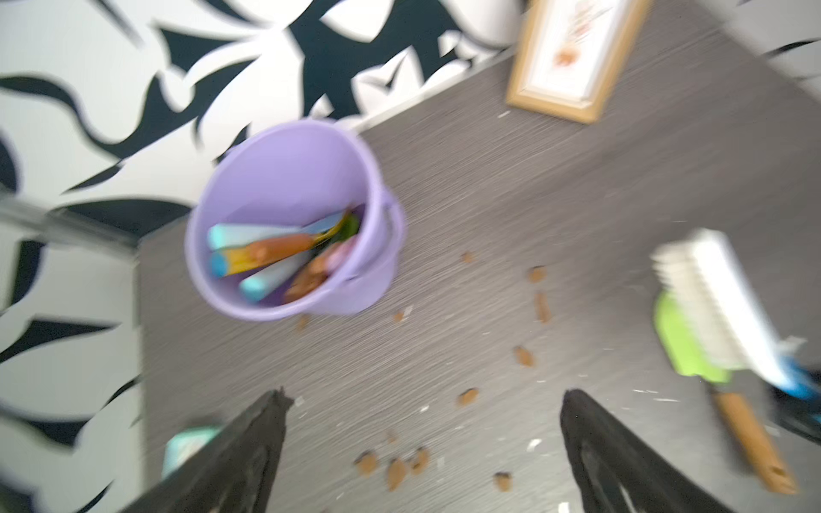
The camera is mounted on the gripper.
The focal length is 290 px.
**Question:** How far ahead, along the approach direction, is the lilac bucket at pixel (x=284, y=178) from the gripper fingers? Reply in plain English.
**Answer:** Around 305 millimetres to go.

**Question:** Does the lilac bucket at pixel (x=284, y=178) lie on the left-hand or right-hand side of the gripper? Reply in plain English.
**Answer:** My answer: left.

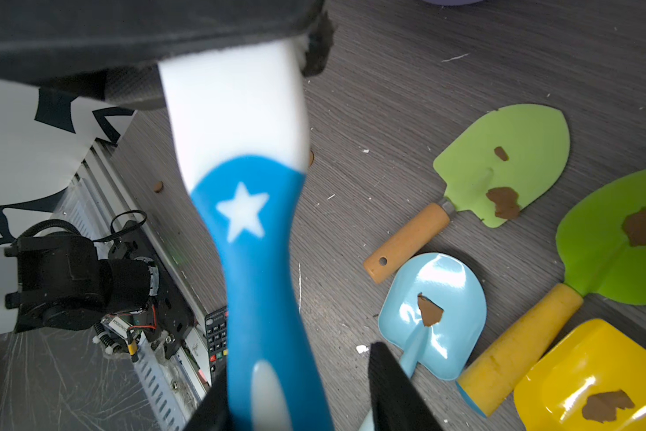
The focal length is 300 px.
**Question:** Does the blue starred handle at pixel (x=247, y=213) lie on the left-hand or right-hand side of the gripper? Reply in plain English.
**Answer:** My answer: left.

